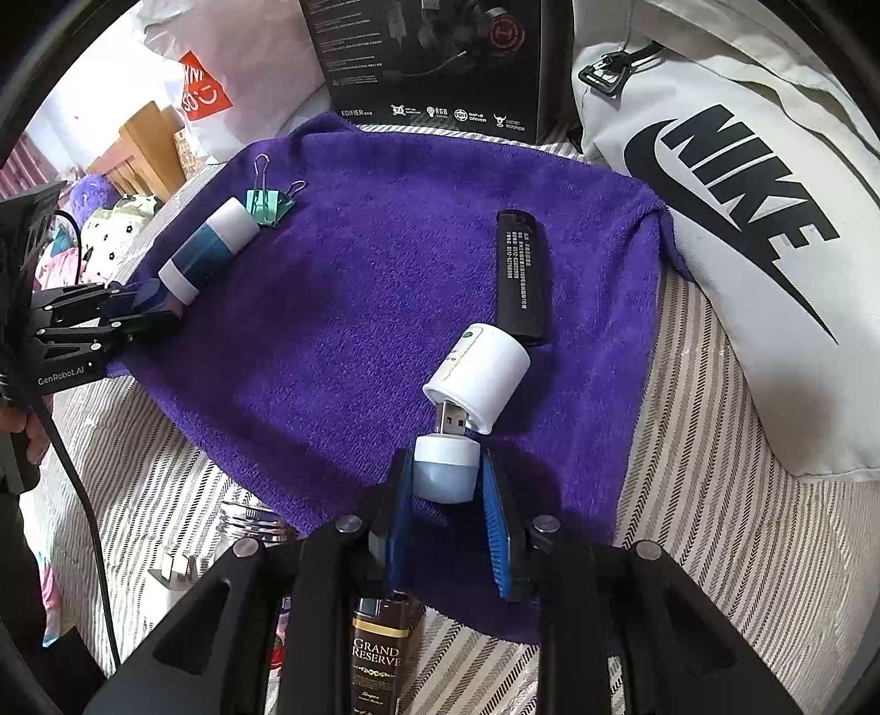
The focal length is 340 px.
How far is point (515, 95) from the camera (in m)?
0.187
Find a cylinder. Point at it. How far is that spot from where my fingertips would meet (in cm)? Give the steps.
Where the fingertips would meet: at (450, 466), depth ≈ 12.9 cm
Cylinder: at (487, 363), depth ≈ 11.4 cm
Forward = object depth - fingertip depth = 11.4 - 12.9 = -1.5 cm
Right of the fingertips ≈ 1.2 cm
Down from the fingertips ≈ -4.0 cm
Total distance = √(forward² + right² + down²) = √((-1.5)² + 1.2² + (-4.0)²) = 4.4 cm
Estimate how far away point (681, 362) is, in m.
0.140
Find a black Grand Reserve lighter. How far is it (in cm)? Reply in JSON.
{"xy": [380, 624], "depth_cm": 10.1}
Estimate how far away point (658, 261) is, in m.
0.123
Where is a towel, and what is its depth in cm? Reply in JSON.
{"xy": [297, 366], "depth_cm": 15.5}
